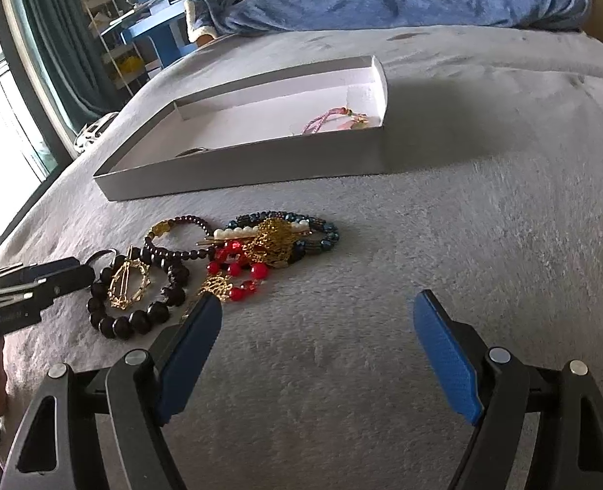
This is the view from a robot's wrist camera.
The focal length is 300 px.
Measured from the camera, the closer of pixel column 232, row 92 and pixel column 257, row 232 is pixel column 257, row 232.
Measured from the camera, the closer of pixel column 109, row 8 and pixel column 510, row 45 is pixel column 510, row 45.
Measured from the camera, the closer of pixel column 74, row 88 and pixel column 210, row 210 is pixel column 210, row 210.
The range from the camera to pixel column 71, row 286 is 7 inches.
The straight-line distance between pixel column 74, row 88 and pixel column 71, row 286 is 77 inches.
